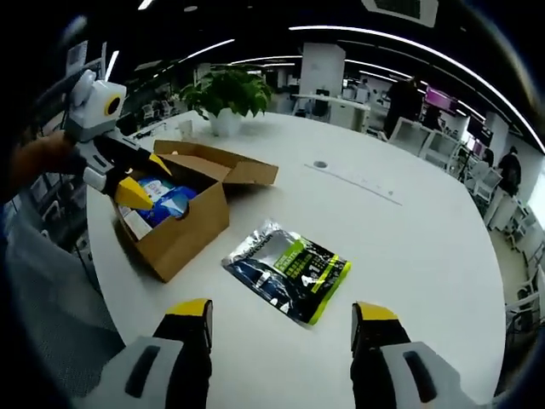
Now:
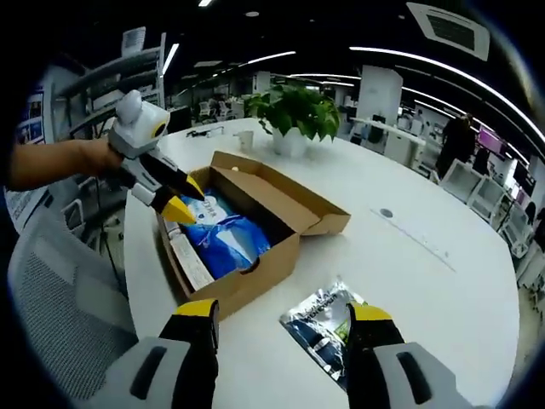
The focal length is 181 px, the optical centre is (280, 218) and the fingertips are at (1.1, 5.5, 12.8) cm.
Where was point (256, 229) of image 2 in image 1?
[191, 192]
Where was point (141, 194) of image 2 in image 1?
[92, 179]
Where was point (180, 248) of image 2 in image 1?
[131, 220]
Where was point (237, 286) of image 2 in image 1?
[176, 233]
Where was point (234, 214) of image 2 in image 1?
[175, 187]
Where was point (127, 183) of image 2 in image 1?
[80, 172]
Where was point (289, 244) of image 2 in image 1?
[216, 194]
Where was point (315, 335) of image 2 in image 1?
[256, 271]
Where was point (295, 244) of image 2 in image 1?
[220, 193]
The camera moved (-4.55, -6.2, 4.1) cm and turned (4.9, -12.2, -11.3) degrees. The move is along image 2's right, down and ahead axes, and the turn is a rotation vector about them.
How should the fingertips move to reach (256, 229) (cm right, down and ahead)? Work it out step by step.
Match in image 1: (191, 192)
Lens distortion: too large to triangulate
Depth ≈ 27.3 cm
Right of the camera = (x - centre x) * depth / focal length = (256 - 280) * 27.3 / 181 = -3.6 cm
Down from the camera = (y - centre y) * depth / focal length = (229 - 218) * 27.3 / 181 = 1.7 cm
From the fingertips = (right, down, depth) - fingertips = (-3.6, 1.7, 27.3) - (1.1, 5.5, 12.8) = (-4.7, -3.8, 14.5) cm
Would closing now pinch that exact spot? no
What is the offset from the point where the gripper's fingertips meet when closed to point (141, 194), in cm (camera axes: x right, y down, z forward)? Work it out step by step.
Match in image 1: (92, 179)
Lens distortion: too large to triangulate
Depth ≈ 17.5 cm
Right of the camera ≈ -17.3 cm
Down from the camera ≈ -3.0 cm
From the fingertips = (right, down, depth) - fingertips = (-17.3, -3.0, 17.5) - (1.1, 5.5, 12.8) = (-18.4, -8.5, 4.7) cm
Would closing now pinch that exact spot? no
